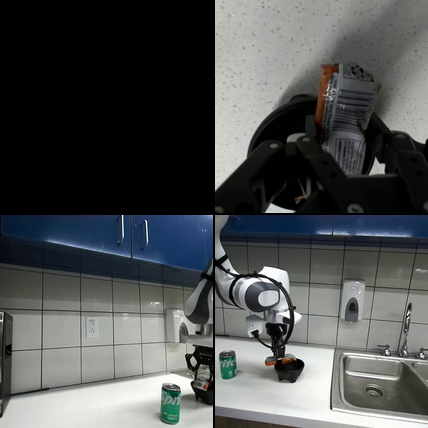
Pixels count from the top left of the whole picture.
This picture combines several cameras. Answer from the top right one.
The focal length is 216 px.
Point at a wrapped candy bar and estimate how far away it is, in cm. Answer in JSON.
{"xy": [348, 109], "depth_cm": 14.7}
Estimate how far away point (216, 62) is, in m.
0.213
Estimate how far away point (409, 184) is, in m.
0.080
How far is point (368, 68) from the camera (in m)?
0.243
